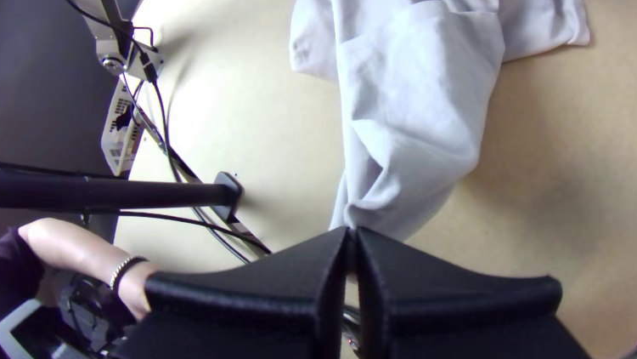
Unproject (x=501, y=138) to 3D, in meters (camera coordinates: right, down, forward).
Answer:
(0.167, -0.036, 0.229)

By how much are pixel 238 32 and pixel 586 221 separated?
49.0 cm

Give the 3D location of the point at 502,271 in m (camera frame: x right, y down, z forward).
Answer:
(0.167, 0.090, 0.223)

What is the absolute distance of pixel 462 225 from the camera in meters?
0.244

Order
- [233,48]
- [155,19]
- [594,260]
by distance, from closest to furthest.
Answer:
[594,260]
[233,48]
[155,19]

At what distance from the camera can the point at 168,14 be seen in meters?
0.483

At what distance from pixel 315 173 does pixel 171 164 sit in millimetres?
257

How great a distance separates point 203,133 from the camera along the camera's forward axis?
15.51 inches

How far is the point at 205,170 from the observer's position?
38.8 centimetres

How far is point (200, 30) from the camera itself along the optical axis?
16.59 inches

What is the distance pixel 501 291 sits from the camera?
3.7cm

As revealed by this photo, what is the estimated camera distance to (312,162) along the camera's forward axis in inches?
12.33

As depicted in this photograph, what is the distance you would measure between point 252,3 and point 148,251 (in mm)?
454

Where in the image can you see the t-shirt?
(423, 92)

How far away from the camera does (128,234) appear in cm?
49.9

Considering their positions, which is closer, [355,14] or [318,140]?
[355,14]

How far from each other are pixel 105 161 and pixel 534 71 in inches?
75.03

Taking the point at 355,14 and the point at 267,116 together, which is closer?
the point at 355,14
